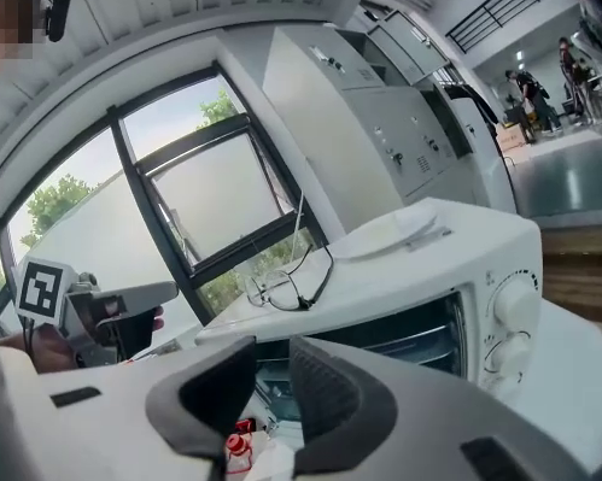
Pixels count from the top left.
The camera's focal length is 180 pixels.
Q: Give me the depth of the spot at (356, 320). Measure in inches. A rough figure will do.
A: 6 in
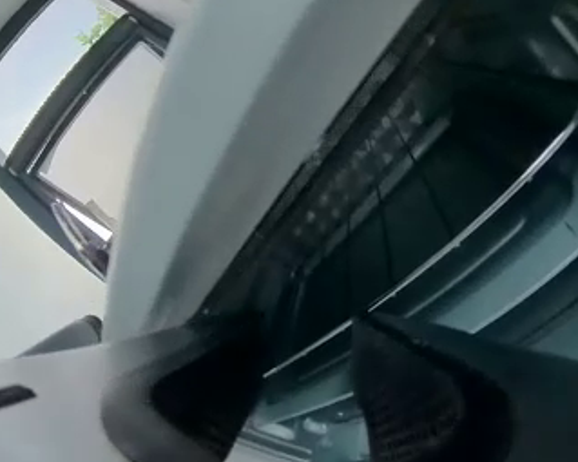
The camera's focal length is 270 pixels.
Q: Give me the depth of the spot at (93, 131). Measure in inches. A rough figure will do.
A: 40 in
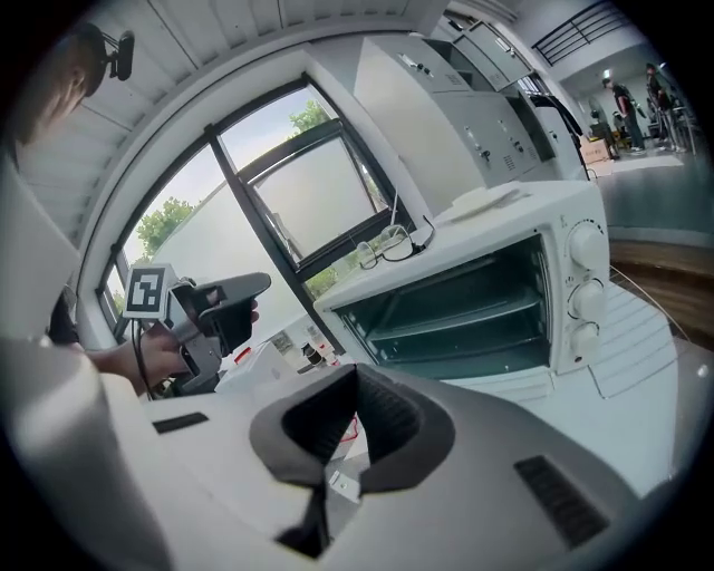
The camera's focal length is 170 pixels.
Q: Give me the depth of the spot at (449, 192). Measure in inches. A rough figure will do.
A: 26 in
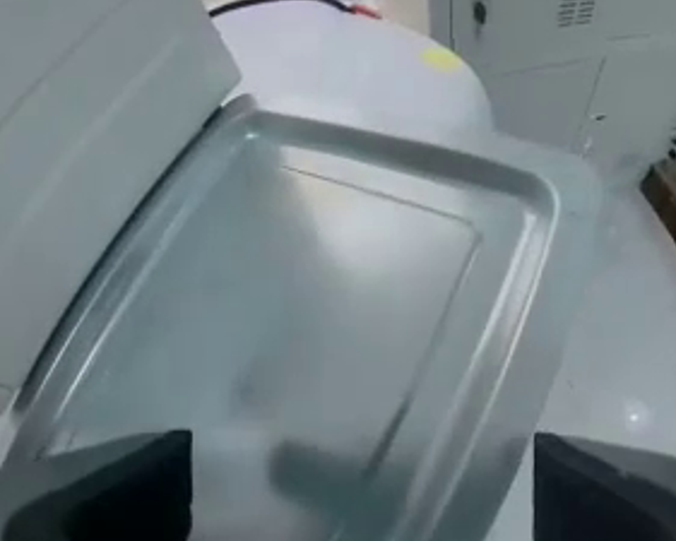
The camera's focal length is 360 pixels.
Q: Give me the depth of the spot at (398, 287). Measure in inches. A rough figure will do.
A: 6 in
